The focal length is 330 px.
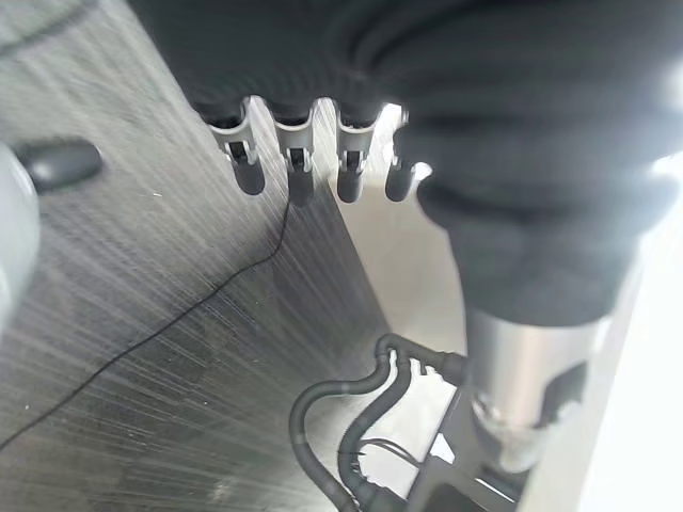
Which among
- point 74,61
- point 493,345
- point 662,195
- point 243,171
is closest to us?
point 662,195

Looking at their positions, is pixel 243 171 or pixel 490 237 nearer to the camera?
pixel 490 237

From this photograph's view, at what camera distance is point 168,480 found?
0.81m

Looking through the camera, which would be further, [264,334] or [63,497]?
[264,334]

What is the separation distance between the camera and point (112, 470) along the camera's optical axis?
27.24 inches

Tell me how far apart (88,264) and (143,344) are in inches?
7.62

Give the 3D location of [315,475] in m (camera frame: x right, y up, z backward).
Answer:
(-0.073, -0.438, -0.728)

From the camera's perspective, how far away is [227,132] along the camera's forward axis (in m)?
0.14

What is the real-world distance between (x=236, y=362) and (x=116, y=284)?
0.36m

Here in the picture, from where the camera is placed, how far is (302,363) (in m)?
1.08

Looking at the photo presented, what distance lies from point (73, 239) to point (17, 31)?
0.923 ft

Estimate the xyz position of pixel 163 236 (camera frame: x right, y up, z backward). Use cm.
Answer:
(-35.2, 7.3, -63.5)

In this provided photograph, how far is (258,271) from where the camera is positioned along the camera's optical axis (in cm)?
83.3

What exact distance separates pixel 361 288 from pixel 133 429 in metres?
0.77

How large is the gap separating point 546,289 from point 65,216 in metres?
0.66

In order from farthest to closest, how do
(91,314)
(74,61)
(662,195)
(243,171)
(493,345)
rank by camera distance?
(91,314), (74,61), (243,171), (493,345), (662,195)

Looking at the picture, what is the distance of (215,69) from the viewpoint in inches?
3.56

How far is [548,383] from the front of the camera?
116 mm

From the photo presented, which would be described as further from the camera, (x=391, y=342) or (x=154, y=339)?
(x=391, y=342)

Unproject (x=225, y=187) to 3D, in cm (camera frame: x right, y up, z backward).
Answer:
(-25.8, 18.4, -70.0)

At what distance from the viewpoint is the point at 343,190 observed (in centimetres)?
14.5

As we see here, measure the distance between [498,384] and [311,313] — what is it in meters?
0.93

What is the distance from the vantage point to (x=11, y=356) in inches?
20.16
